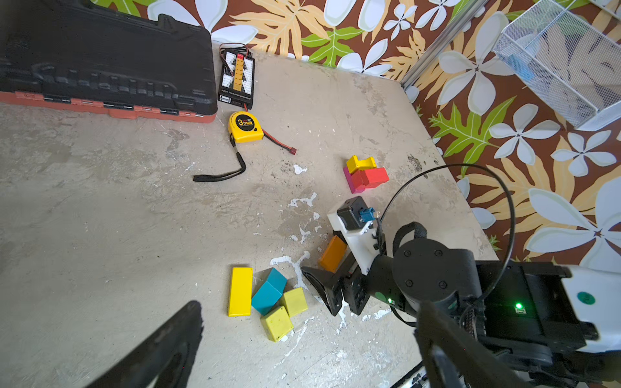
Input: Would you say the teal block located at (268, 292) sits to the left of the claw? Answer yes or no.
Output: Yes.
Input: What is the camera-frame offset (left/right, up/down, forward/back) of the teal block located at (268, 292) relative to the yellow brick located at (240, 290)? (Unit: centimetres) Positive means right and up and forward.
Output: (3.8, -0.6, 0.8)
